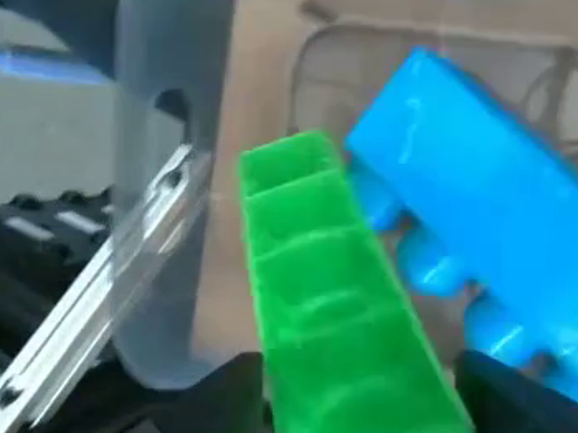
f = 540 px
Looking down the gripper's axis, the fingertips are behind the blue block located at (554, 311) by 43 millimetres.
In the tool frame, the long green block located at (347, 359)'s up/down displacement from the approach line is 6 millimetres up.
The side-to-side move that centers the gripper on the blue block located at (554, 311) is 59 millimetres right.
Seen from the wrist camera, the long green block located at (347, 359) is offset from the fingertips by 3 millimetres left.
